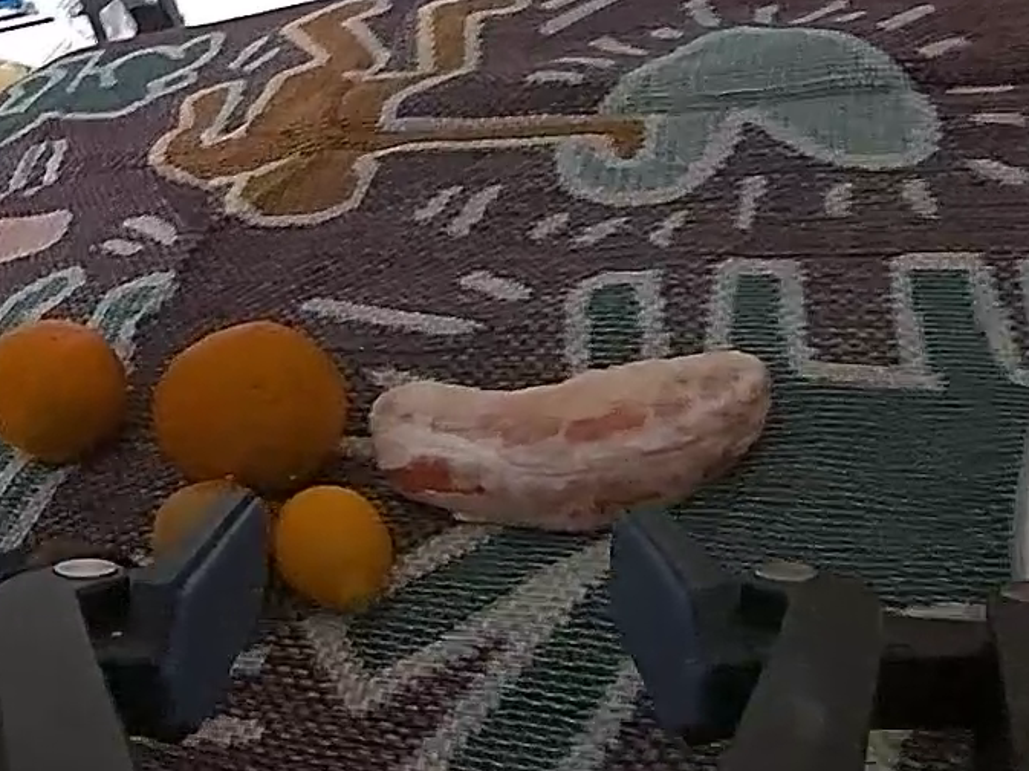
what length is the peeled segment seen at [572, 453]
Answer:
At full length, the peeled segment seen at [572, 453] measures close to 80 mm.
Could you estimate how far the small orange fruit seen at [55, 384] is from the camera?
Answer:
The small orange fruit seen at [55, 384] appears at a camera distance of 270 mm.
